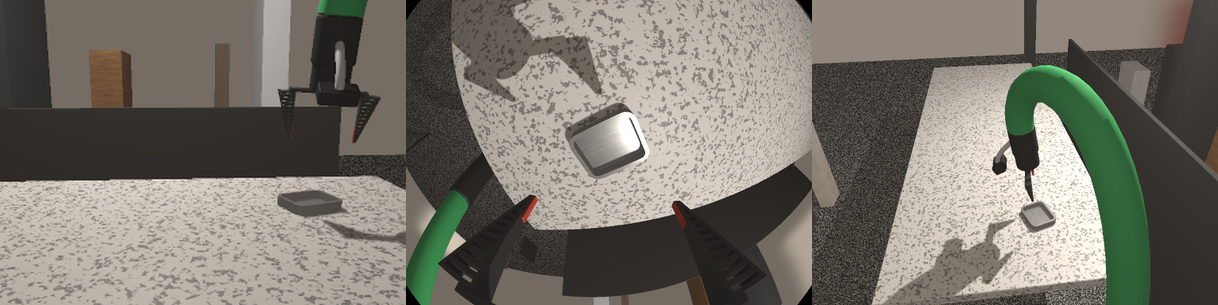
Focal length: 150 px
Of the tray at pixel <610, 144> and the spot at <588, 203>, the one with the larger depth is the spot at <588, 203>.
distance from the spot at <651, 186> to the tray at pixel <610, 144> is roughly 0.129 m
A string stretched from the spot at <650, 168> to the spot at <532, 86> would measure 0.232 m.
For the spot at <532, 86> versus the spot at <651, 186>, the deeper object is the spot at <651, 186>.
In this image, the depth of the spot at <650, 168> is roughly 0.261 m.
